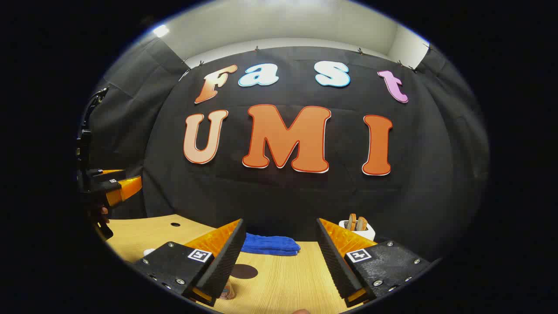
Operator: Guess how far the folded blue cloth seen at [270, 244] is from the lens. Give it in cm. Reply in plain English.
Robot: The distance from the camera to the folded blue cloth seen at [270, 244] is 40.1 cm.
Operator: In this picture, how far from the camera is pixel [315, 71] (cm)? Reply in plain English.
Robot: Pixel [315, 71] lies at roughly 57.1 cm from the camera.
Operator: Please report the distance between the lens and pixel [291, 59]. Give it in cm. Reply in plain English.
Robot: Pixel [291, 59] sits 62.7 cm from the camera.
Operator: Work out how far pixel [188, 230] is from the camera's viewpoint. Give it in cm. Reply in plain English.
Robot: Pixel [188, 230] appears at a camera distance of 41.5 cm.
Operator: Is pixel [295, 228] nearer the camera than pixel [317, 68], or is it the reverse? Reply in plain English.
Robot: Comparing pixel [295, 228] with pixel [317, 68], the nearer to the camera is pixel [295, 228].
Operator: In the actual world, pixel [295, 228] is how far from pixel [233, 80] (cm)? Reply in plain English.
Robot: From pixel [295, 228] to pixel [233, 80] it is 87.1 cm.
